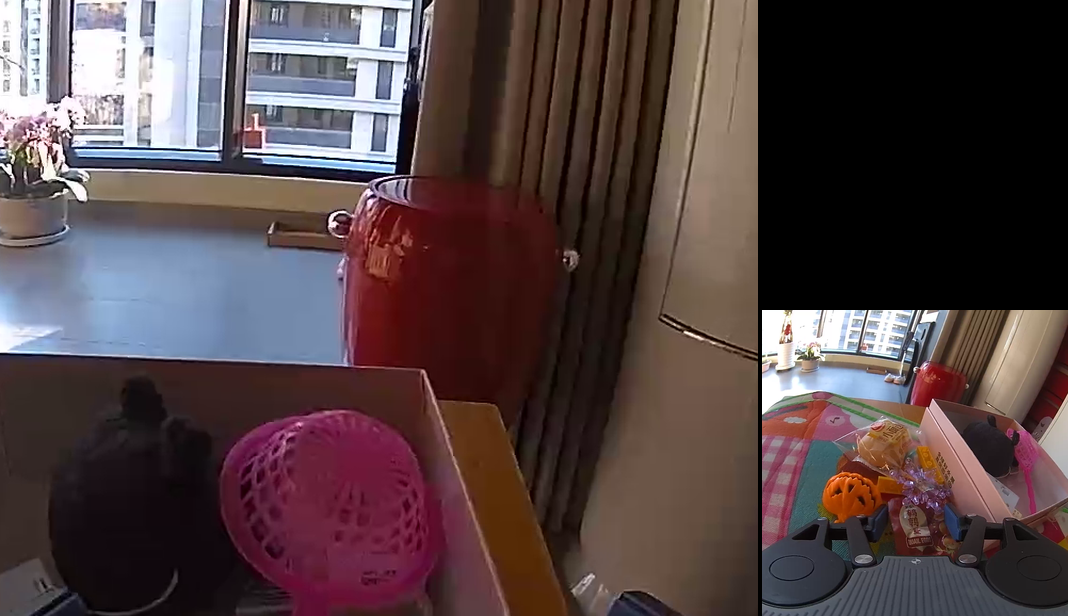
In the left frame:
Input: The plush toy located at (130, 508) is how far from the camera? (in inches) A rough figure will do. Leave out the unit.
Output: 10
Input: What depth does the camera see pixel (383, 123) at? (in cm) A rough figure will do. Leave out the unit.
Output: 282
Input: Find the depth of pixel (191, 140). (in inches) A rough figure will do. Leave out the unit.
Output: 113
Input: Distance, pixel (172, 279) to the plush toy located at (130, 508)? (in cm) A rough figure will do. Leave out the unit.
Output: 208
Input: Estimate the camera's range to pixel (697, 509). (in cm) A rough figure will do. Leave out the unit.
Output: 90
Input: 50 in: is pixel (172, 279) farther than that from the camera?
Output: yes
